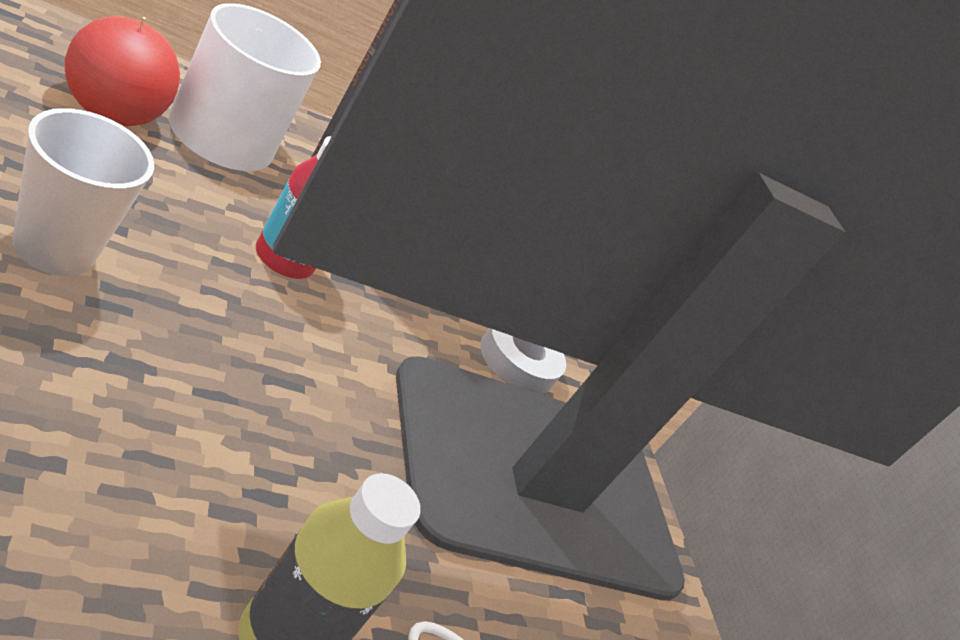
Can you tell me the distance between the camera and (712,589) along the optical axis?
123.6 cm

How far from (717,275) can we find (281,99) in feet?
1.259

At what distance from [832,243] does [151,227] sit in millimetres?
453

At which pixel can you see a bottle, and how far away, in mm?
[336,567], 463 mm

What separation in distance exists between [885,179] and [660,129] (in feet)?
0.481

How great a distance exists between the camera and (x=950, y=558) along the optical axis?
97.3cm

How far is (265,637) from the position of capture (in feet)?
1.632

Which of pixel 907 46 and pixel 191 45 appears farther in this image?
pixel 191 45

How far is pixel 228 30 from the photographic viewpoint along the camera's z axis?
2.691 feet

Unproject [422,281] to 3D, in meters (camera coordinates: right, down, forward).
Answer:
(-0.034, -0.023, 0.591)

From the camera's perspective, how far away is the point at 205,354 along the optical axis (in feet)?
2.129

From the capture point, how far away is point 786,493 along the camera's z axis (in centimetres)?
117.8

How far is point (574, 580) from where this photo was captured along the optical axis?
2.218 ft

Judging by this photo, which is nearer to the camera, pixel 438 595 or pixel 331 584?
pixel 331 584

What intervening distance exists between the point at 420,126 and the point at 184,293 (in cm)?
24.4

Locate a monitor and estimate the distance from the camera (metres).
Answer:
(649, 245), 0.596 metres

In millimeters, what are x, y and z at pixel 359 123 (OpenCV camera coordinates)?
(-62, -100, 517)

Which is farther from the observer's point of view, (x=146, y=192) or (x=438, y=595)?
(x=146, y=192)

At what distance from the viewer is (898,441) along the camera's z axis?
0.754 m
